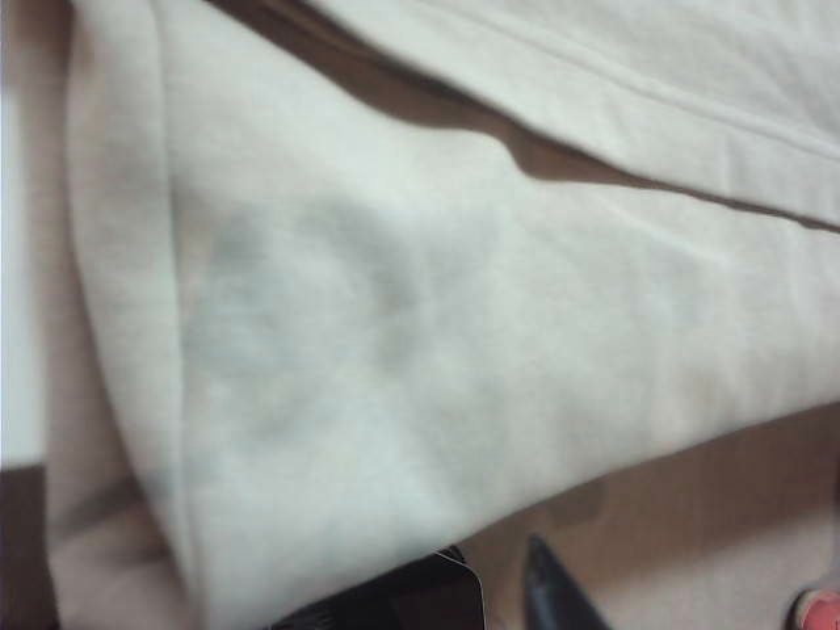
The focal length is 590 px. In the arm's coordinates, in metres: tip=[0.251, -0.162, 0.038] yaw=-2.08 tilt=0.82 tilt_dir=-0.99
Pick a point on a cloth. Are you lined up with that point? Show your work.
Cloth: pixel (369, 318)
Where the gripper would land if it went straight down: (360, 549)
Gap right in the picture: about -0.003 m
Gap up in the picture: about 0.037 m
Picture right, in the arm's axes = (cos(yaw), sin(yaw)) = (cos(-2.08), sin(-2.08)) = (-0.487, -0.873)
Picture up, in the arm's axes = (-sin(yaw), cos(yaw)) = (0.873, -0.487)
Move = gap right * picture right + gap up * picture up = -0.003 * (-0.487, -0.873) + 0.037 * (0.873, -0.487) = (0.034, -0.015) m
New position = tip + move = (0.251, -0.162) + (0.034, -0.015) = (0.285, -0.177) m
Distance to move = sqrt(0.034^2 + (-0.015)^2) = 0.037 m
Lined up (within 0.02 m)? 0.037 >= 0.02, so no
